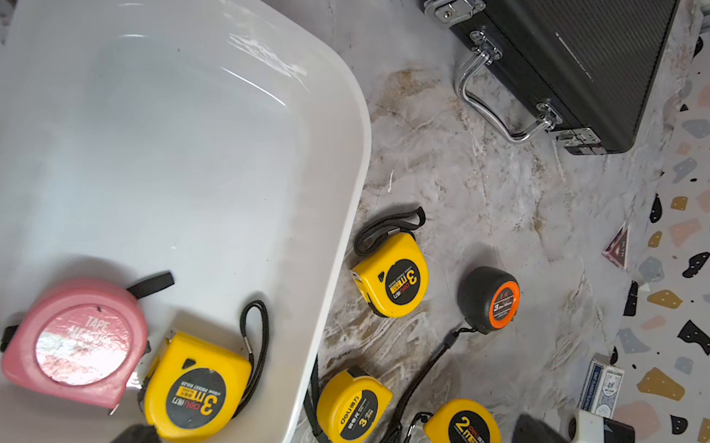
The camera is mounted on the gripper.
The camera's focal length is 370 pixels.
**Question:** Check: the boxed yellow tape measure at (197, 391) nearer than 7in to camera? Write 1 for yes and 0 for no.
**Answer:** 0

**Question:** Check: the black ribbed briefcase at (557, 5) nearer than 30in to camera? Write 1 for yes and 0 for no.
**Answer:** 1

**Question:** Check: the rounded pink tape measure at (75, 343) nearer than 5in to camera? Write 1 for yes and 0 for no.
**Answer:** 0

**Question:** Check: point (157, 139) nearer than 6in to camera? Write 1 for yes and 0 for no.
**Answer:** 0

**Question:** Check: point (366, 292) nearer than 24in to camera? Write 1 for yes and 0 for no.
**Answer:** 1

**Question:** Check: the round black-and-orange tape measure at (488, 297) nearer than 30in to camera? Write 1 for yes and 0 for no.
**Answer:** 1

